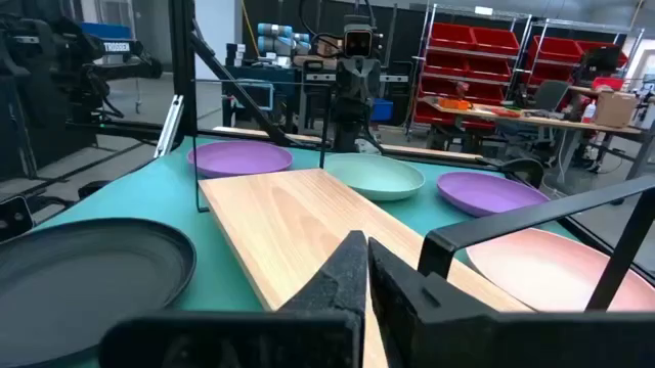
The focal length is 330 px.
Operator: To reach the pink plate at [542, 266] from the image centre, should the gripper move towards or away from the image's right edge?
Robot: towards
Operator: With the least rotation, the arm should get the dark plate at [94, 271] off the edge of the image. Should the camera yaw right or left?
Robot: right
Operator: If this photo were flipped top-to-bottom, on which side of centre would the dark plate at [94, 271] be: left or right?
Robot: left
